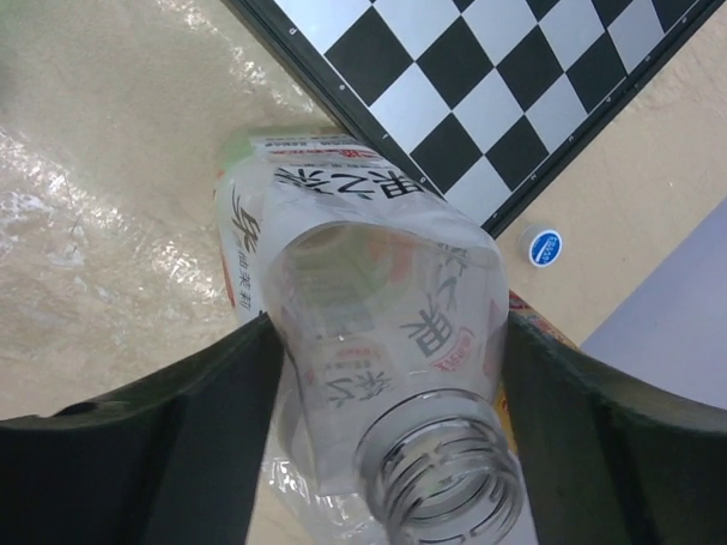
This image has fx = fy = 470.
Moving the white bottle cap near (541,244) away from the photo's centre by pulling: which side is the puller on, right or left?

Right.

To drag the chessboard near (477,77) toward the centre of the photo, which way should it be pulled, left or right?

Left.

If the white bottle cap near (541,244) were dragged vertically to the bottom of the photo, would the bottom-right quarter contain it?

Yes.

